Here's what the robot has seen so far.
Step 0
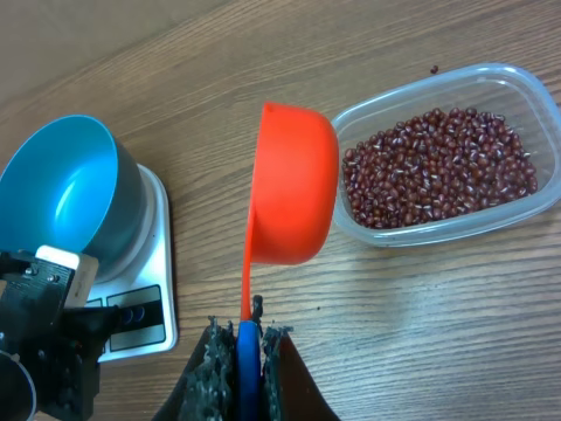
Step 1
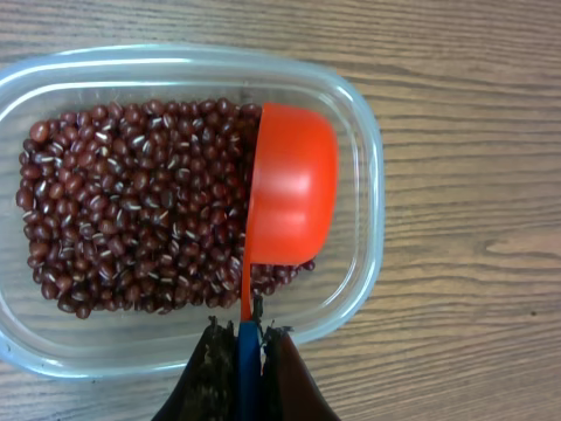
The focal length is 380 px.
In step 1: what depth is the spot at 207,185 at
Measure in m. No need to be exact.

From the lens, the spot at 207,185 is about 0.16 m away.

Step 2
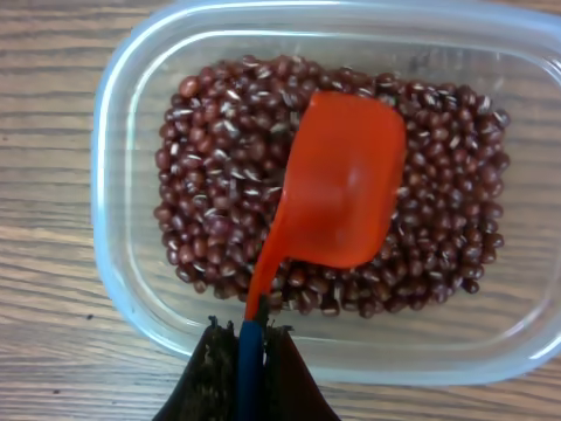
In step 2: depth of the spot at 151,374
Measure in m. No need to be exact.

The spot at 151,374 has a depth from the camera of 0.21 m.

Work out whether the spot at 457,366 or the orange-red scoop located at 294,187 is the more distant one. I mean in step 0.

Of the spot at 457,366 and the orange-red scoop located at 294,187, the more distant from the viewpoint is the spot at 457,366.

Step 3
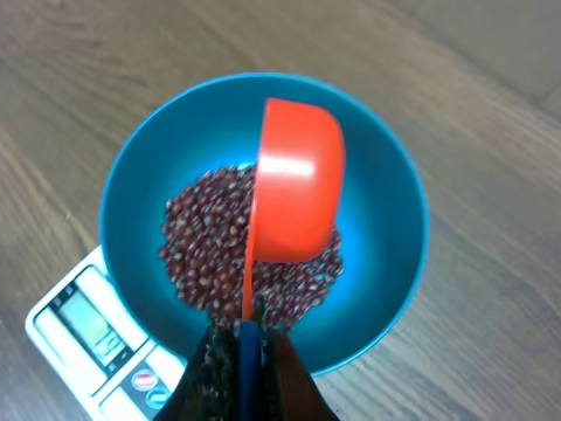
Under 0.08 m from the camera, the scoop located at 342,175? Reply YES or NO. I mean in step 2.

NO

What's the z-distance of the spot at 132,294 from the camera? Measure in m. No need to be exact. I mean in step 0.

The spot at 132,294 is at a depth of 0.38 m.

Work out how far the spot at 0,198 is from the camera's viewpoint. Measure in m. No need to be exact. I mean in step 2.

The spot at 0,198 lies at roughly 0.19 m from the camera.

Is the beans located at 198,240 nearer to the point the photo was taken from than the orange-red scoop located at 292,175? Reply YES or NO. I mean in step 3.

NO

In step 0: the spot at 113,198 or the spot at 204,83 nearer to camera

Weighing the spot at 113,198 against the spot at 204,83 for camera distance, the nearer is the spot at 113,198.

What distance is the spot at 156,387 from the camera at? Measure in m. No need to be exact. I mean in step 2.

The range from the camera to the spot at 156,387 is 0.21 m.

